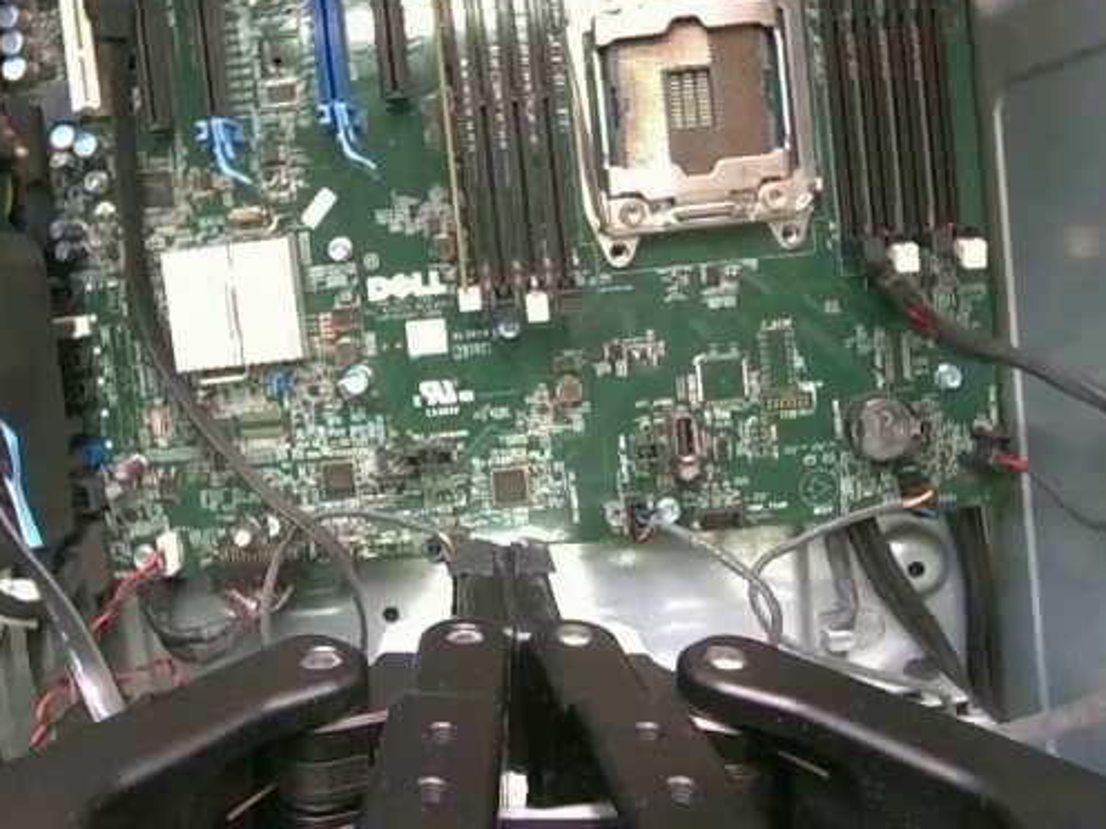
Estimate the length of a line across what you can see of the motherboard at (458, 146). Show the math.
Real size ≈ 31.1 cm
Edge pixels: (52, 174), (973, 111)
Apparent size = sqrt((973 - 52)^2 + (174 - 111)^2) = 923 px
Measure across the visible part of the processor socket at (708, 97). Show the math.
Real size ≈ 7.6 cm
Edge pixels: (576, 111), (808, 87)
Apparent size = sqrt((808 - 576)^2 + (111 - 87)^2) = 233 px
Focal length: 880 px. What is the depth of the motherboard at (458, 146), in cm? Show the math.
Distance from the camera = focal length * real size / apparent size = 880 * 31.1 / 923 = 29.7 cm
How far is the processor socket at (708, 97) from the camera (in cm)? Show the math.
Distance from the camera = focal length * real size / apparent size = 880 * 7.6 / 233 = 28.7 cm
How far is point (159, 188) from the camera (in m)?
0.30
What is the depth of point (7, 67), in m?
0.30
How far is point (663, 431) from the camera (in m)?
0.30
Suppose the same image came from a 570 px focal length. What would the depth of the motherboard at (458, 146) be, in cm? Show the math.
Distance from the camera = focal length * real size / apparent size = 570 * 31.1 / 923 = 19.2 cm
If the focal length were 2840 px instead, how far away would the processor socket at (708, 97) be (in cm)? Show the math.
Distance from the camera = focal length * real size / apparent size = 2840 * 7.6 / 233 = 92.6 cm
